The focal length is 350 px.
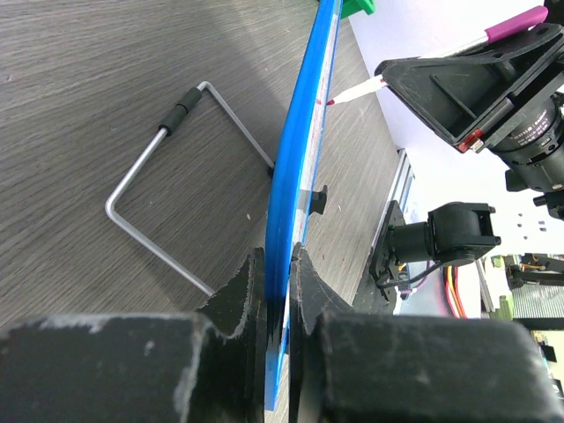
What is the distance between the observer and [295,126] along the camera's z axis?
9.7 cm

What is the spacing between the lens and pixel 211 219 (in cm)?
26.1

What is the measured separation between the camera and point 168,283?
0.724 ft

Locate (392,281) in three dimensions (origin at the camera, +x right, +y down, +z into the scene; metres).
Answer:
(0.167, 0.104, 0.526)

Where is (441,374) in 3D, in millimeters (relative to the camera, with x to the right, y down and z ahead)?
(14, 15, 31)

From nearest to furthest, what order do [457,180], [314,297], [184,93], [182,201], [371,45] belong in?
[314,297] → [182,201] → [184,93] → [371,45] → [457,180]

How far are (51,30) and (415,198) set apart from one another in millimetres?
729

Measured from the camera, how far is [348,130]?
1.741ft

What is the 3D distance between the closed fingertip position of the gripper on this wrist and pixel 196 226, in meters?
0.115

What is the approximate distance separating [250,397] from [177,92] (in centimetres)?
24.2

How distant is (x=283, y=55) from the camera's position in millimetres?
408

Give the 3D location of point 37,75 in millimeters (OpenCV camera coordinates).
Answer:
(-129, -73, 180)

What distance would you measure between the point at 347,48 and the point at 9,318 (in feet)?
2.014

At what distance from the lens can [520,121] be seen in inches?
10.32

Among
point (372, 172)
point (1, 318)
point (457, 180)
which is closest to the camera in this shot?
point (1, 318)

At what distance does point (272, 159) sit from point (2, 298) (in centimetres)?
24.4

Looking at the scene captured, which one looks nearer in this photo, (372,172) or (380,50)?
(372,172)

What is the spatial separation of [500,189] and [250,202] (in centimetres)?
67.8

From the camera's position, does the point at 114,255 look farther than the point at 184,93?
No

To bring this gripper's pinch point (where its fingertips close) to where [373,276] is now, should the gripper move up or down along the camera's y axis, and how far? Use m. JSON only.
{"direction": "down", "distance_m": 0.072}

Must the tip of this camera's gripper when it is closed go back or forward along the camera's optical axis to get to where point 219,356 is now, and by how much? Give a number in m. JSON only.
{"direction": "back", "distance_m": 0.108}

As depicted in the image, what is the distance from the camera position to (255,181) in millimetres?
314

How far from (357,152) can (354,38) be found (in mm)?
264

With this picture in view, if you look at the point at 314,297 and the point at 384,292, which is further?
the point at 384,292

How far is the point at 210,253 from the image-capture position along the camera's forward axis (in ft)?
0.831

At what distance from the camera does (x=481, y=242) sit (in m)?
0.462

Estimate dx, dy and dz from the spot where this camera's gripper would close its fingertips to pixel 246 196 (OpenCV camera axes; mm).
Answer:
(-28, -32, 151)
